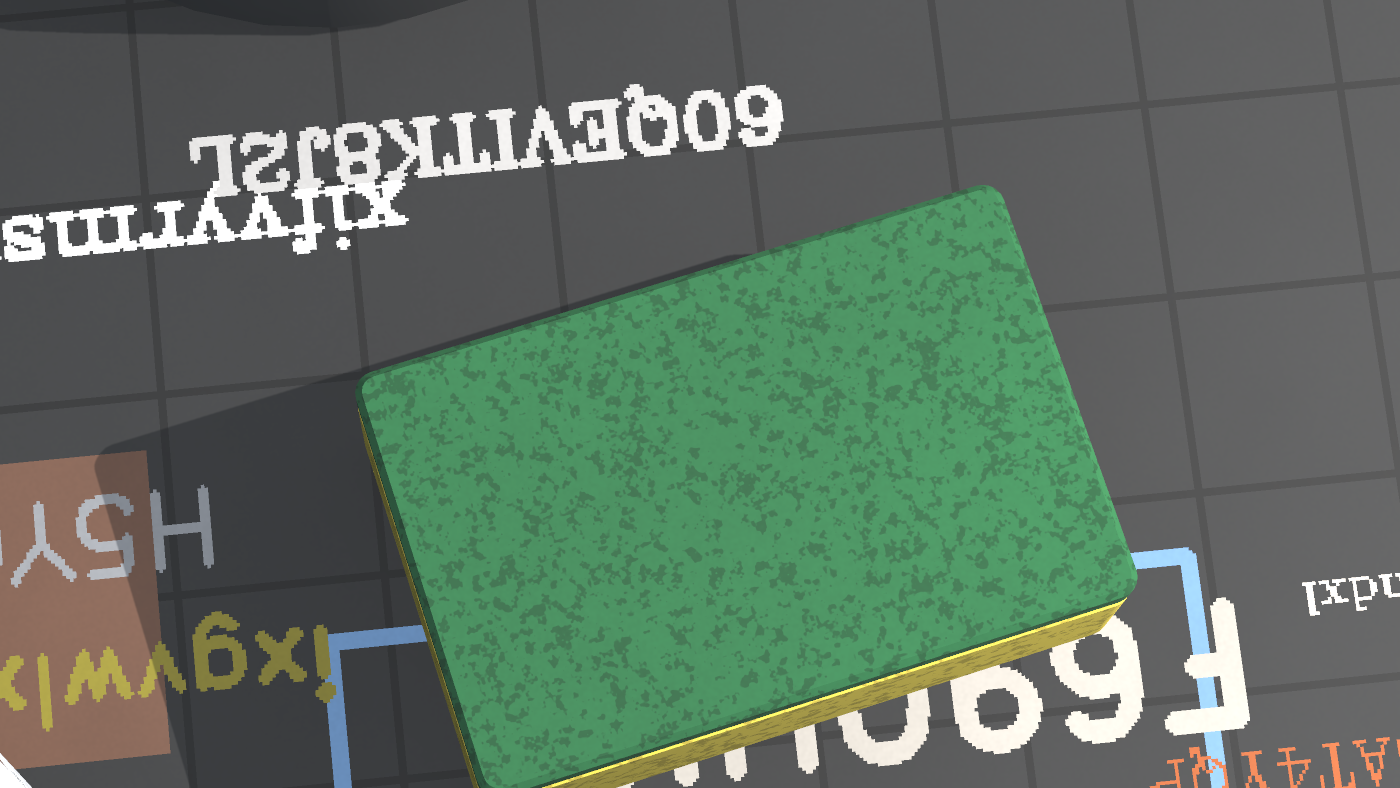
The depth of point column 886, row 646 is 0.560 m.
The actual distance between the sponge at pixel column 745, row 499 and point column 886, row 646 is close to 0.029 m.
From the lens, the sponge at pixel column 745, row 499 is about 0.564 m away.
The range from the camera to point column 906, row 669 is 0.563 m.
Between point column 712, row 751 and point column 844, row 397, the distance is 0.057 m.
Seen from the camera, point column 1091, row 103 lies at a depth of 0.615 m.
